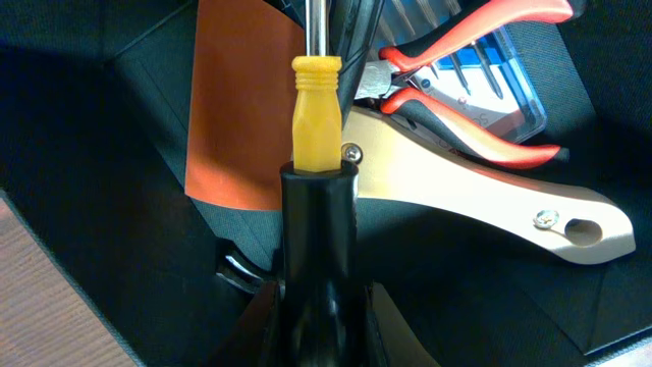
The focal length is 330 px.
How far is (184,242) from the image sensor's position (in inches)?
5.80

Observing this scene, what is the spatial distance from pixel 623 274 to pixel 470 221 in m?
0.06

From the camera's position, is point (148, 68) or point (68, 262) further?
point (148, 68)

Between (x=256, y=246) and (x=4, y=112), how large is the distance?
0.358 ft

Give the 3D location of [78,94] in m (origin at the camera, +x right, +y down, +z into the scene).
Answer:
(-0.101, -0.036, 0.132)

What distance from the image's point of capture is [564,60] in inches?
5.88

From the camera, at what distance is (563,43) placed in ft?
0.48

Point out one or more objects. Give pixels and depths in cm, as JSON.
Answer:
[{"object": "screwdriver", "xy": [317, 121], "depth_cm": 7.0}, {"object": "orange card", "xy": [239, 112], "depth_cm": 13.8}]

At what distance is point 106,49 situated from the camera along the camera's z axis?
5.75 inches

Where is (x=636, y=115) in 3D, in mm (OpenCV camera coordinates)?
(125, -28, 133)

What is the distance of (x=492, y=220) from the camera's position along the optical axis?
124mm

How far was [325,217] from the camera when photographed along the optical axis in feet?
0.23

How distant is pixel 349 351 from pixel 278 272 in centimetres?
10.0

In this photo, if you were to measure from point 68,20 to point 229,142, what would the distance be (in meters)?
0.07

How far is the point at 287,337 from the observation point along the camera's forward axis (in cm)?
8.0

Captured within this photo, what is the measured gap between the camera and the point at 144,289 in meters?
0.12

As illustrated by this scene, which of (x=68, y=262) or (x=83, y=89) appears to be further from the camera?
(x=83, y=89)

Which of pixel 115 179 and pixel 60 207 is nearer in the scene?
pixel 60 207
